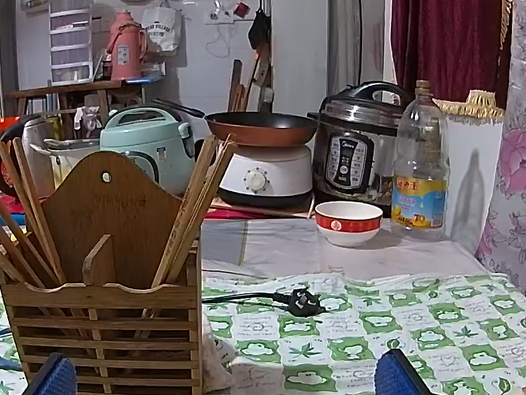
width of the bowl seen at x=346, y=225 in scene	4.3 inches.
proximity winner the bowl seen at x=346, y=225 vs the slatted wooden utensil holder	The slatted wooden utensil holder.
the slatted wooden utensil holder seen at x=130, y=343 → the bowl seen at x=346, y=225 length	18.6 inches.
